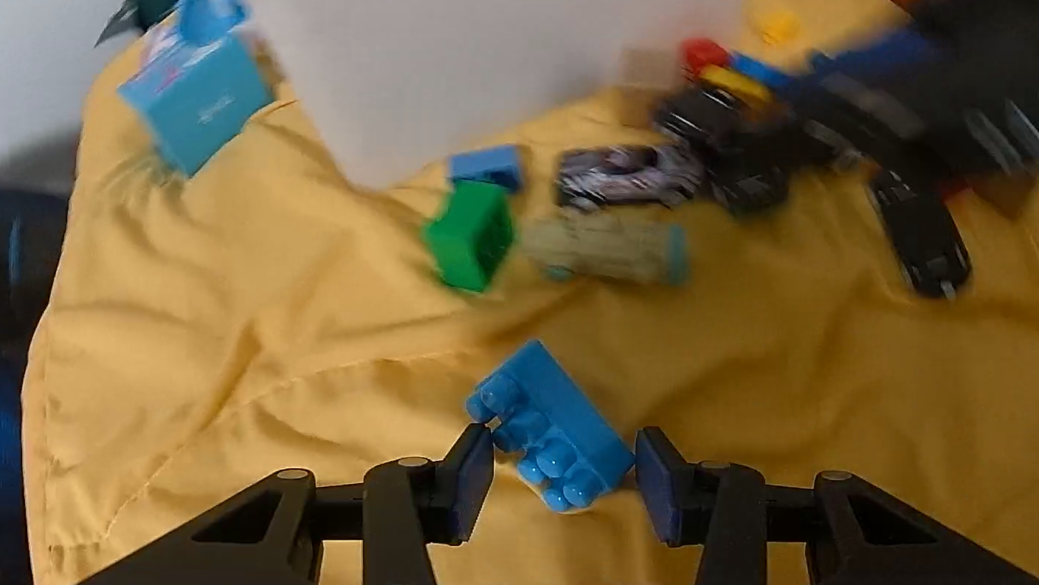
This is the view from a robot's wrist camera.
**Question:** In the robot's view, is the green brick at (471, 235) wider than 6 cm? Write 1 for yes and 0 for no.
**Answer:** 0

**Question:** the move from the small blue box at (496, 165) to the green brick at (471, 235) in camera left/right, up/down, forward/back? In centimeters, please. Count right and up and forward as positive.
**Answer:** (-0.4, -3.6, -3.8)

